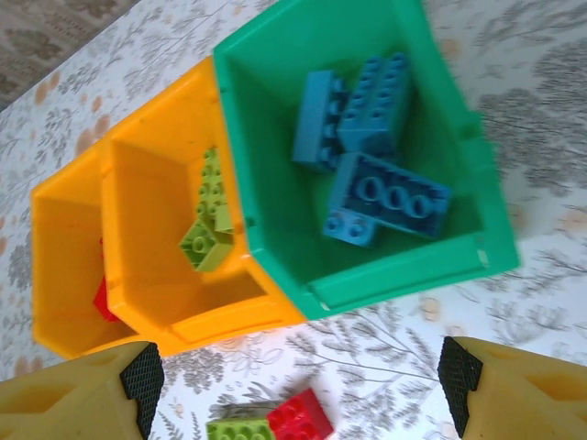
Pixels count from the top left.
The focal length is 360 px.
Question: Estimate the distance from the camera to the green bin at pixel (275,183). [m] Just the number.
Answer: 0.221

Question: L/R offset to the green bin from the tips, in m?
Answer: left 0.013

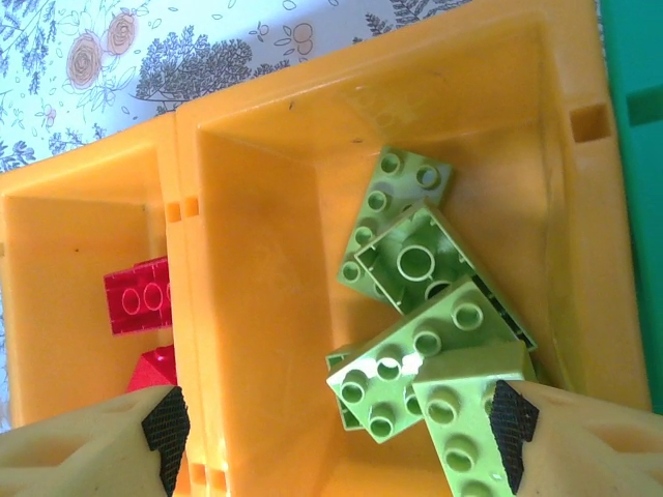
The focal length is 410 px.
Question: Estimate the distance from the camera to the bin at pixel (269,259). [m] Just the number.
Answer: 0.155

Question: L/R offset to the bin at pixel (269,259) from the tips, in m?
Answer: left 0.025

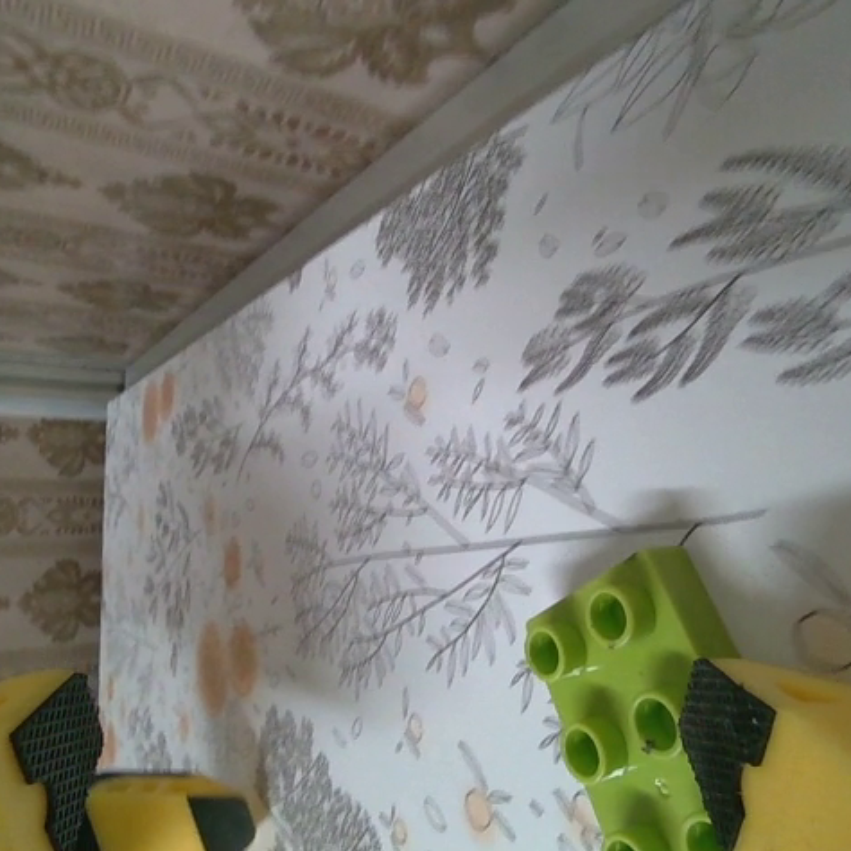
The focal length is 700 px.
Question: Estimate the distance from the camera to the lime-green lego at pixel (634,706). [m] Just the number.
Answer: 0.103

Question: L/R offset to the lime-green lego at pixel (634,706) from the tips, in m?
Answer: right 0.036

